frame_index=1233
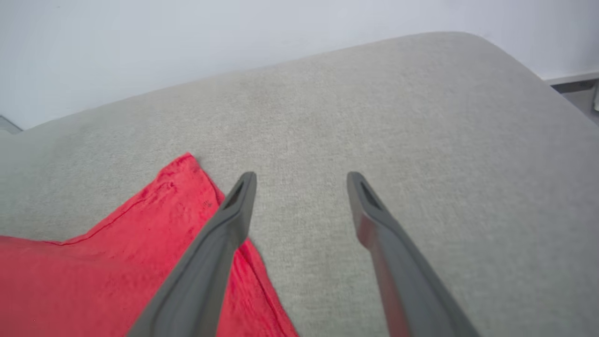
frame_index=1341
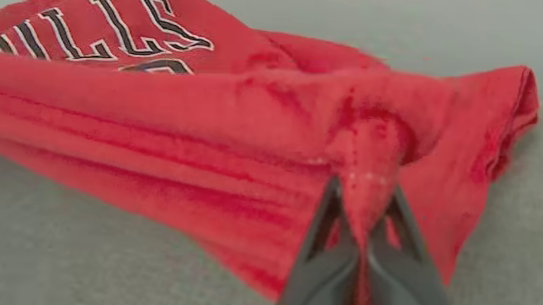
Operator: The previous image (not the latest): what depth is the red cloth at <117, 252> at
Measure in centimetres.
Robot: 20.9 cm
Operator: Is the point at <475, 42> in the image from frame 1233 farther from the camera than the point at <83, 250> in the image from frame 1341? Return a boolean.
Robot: true
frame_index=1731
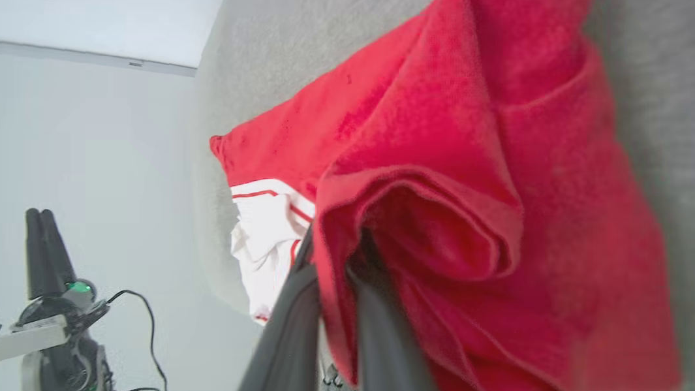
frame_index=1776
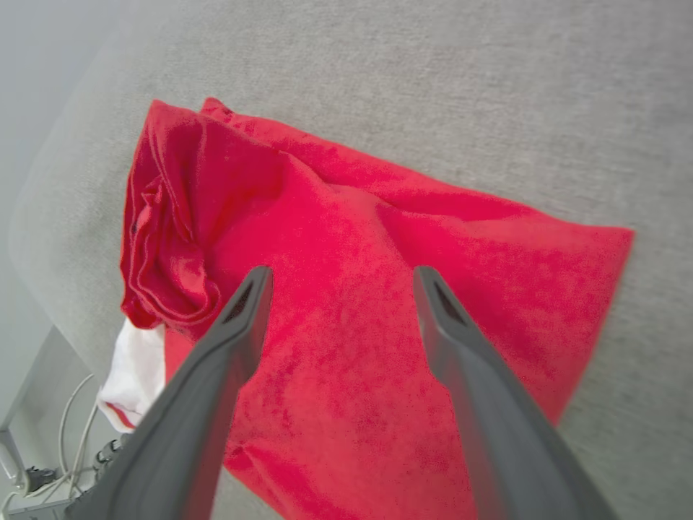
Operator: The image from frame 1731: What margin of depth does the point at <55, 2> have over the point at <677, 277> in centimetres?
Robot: 58.9 cm
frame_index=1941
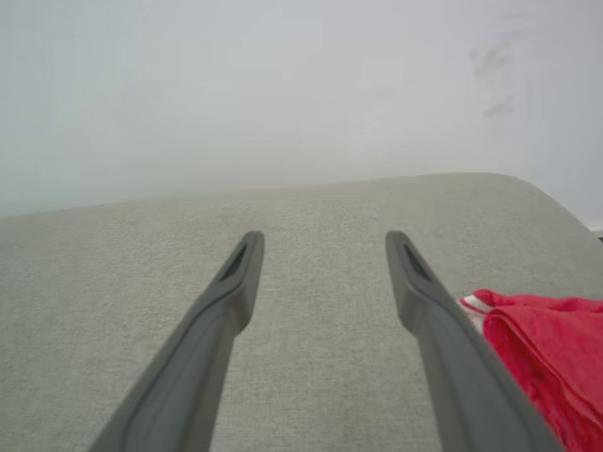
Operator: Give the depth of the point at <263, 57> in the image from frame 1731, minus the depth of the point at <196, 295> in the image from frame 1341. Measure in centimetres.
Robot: 8.7 cm
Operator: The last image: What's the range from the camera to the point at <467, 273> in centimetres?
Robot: 25.8 cm
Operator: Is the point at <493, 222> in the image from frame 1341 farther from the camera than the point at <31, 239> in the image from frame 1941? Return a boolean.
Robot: false
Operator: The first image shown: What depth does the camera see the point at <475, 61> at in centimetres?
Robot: 30.3 cm
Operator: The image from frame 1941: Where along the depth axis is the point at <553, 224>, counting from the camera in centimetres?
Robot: 30.8 cm
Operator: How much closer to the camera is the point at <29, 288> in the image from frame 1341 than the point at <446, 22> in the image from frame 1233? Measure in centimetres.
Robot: 27.3 cm
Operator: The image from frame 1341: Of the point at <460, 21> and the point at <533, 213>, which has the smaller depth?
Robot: the point at <533, 213>
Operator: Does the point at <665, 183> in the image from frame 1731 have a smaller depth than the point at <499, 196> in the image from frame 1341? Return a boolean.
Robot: true
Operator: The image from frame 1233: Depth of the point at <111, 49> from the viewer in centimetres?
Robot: 56.8 cm
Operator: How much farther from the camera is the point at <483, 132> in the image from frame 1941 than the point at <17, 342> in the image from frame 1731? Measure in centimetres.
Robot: 30.3 cm
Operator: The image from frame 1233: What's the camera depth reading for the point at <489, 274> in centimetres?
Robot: 14.8 cm
